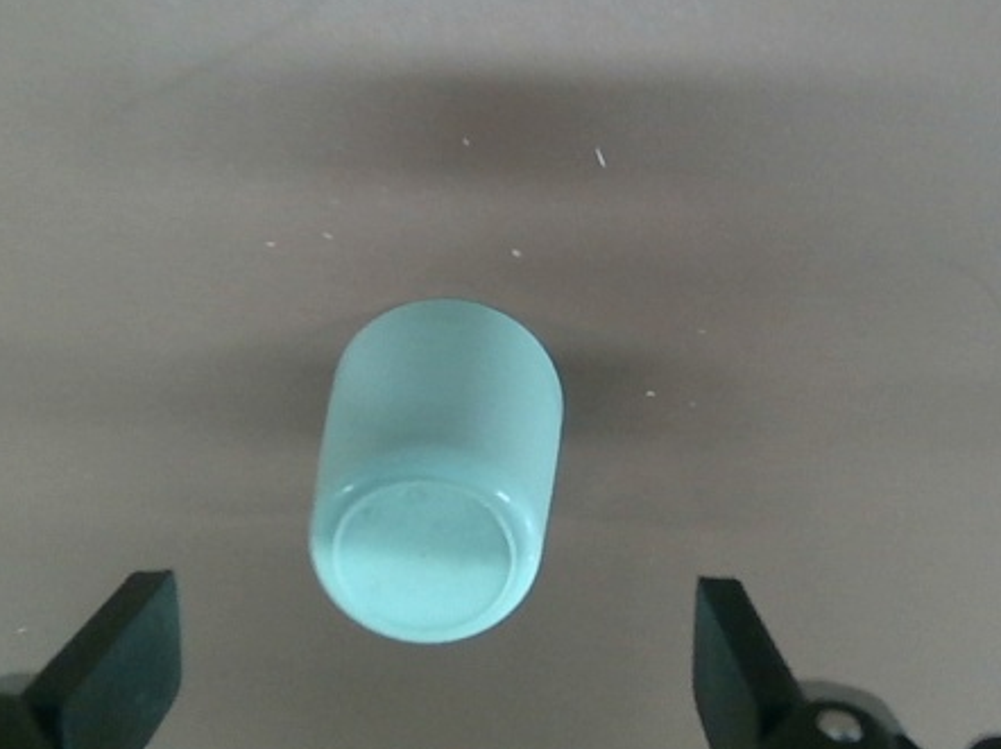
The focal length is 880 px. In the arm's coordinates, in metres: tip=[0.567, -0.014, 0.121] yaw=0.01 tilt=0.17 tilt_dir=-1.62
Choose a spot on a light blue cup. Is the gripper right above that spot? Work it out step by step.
Light blue cup: pixel (445, 410)
Spot straight below the gripper: (456, 489)
Gap right in the picture ~ -0.004 m
Gap up in the picture ~ 0.008 m
Picture right, in the arm's axes = (cos(yaw), sin(yaw)) = (cos(0.01), sin(0.01)) = (1.000, 0.010)
Picture up, in the arm's axes = (-sin(yaw), cos(yaw)) = (-0.010, 1.000)
Move = gap right * picture right + gap up * picture up = -0.004 * (1.000, 0.010) + 0.008 * (-0.010, 1.000) = (-0.004, 0.008) m
New position = tip + move = (0.567, -0.014) + (-0.004, 0.008) = (0.563, -0.006) m
Distance to move = sqrt((-0.004)**2 + 0.008**2) = 0.009 m
Lined up (within 0.02 m)? 0.009 < 0.02, so yes
